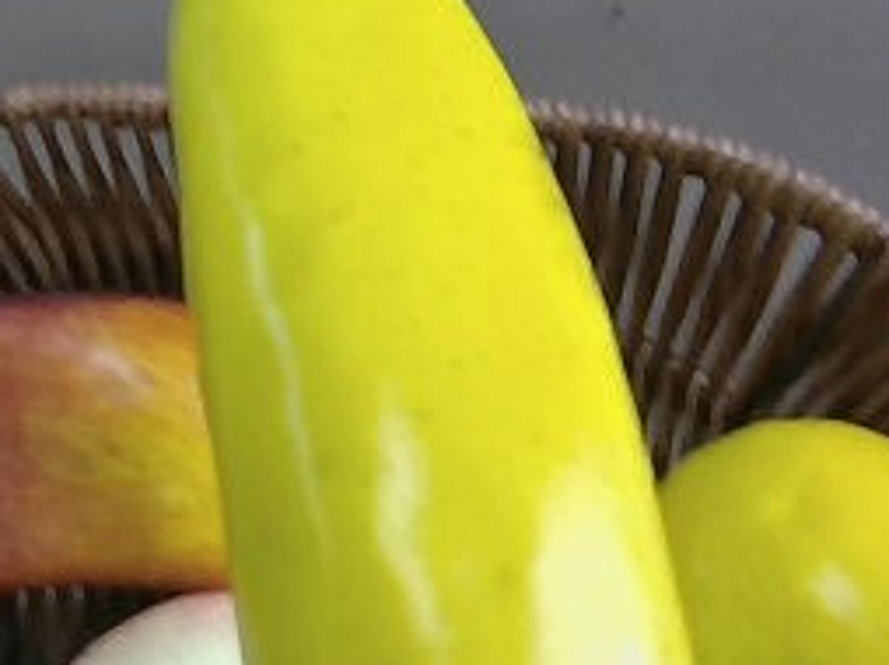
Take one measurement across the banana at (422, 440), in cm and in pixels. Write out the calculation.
Actual size ≈ 3.1 cm
Opposite edges: (223, 469), (635, 410)
Apparent size = √((635 - 223)² + (469 - 410)²) = 416 px
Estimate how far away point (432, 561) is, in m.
0.108
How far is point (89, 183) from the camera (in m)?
0.329
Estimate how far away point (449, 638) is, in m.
0.107
